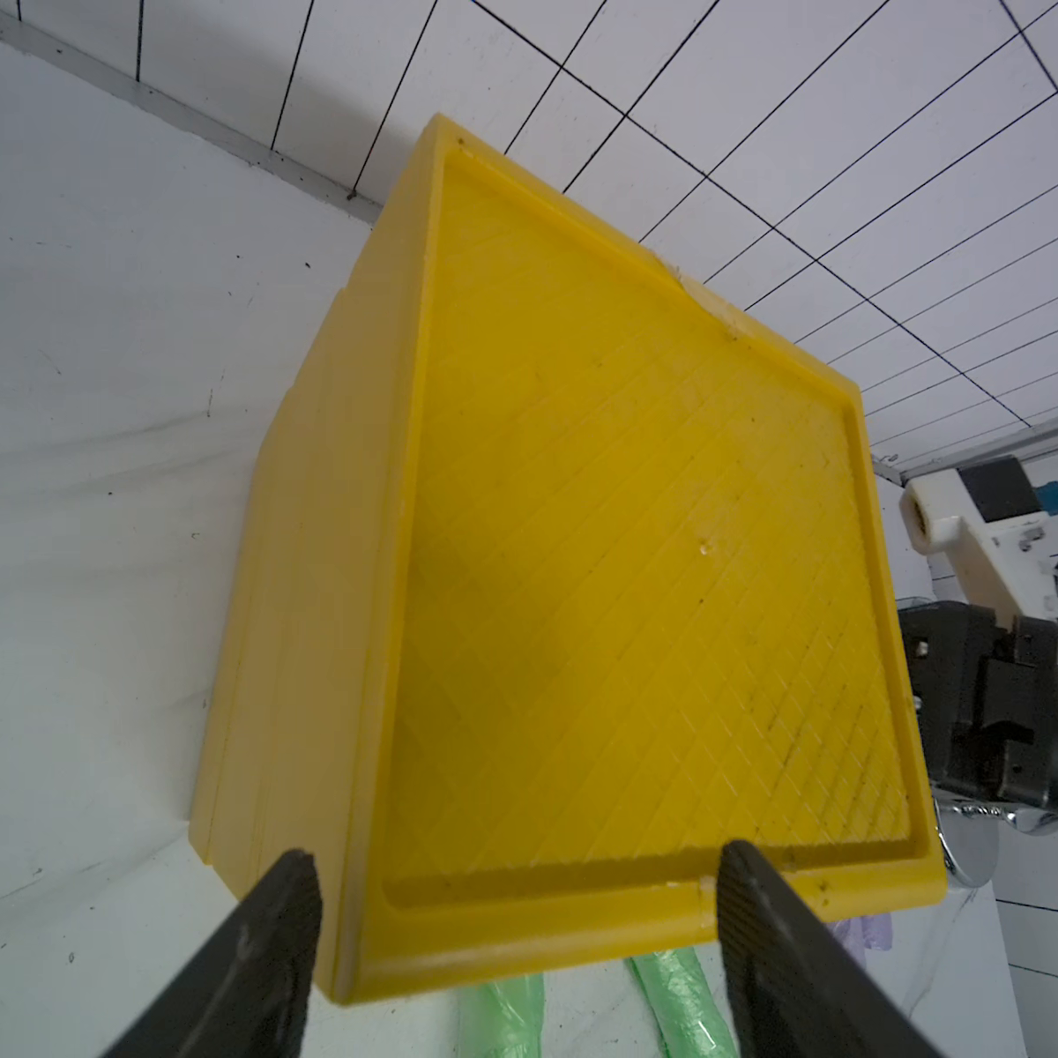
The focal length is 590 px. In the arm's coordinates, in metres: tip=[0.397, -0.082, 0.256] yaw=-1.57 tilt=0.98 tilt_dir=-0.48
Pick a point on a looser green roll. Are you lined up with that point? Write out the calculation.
Looser green roll: at (502, 1011)
Spot straight below the gripper: (445, 853)
Error right in the picture ≈ 0.138 m
Error up in the picture ≈ -0.092 m
Picture right, in the arm's axes = (cos(yaw), sin(yaw)) = (cos(-1.57), sin(-1.57)) = (0.001, -1.000)
Picture up, in the arm's axes = (-sin(yaw), cos(yaw)) = (1.000, 0.001)
Move = error right × picture right + error up × picture up = 0.138 × (0.001, -1.000) + (-0.092) × (1.000, 0.001) = (-0.092, -0.138) m
Goal = tip + move = (0.397, -0.082) + (-0.092, -0.138) = (0.305, -0.220) m
Length of the move = √((-0.092)² + (-0.138)²) = 0.166 m
Lined up (within 0.02 m)? 0.166 ≥ 0.02, so no
